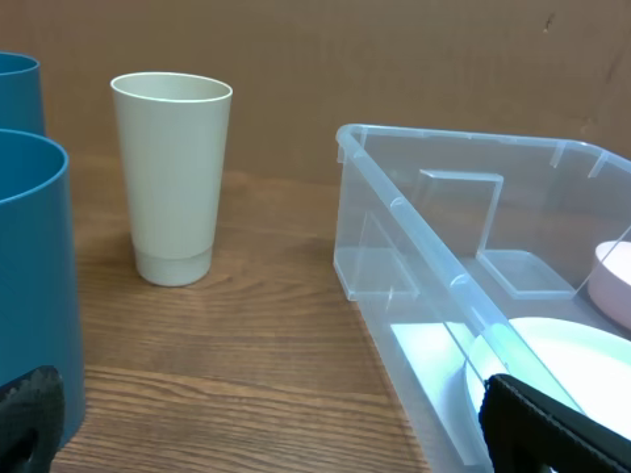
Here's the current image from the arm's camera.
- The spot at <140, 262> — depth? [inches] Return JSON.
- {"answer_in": 14.4}
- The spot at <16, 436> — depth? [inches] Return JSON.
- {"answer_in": 2.9}
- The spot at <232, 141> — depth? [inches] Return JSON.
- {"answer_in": 23.2}
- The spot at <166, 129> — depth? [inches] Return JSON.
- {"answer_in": 11.2}
